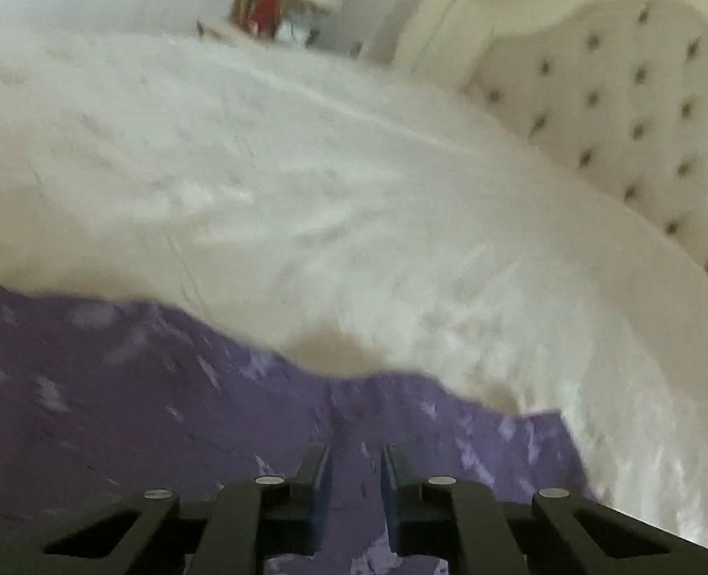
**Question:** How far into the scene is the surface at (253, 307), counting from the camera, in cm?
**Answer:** 37.4 centimetres.

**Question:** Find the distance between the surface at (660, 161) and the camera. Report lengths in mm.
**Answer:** Roughly 1142 millimetres from the viewpoint.

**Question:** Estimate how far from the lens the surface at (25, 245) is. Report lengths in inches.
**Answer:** The surface at (25, 245) sits about 12.0 inches away.

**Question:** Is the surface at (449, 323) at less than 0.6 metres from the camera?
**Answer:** Yes.

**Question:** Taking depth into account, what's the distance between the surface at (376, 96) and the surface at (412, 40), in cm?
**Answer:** 56.2 centimetres

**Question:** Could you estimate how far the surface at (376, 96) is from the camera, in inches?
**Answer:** It's roughly 40.1 inches from the lens.

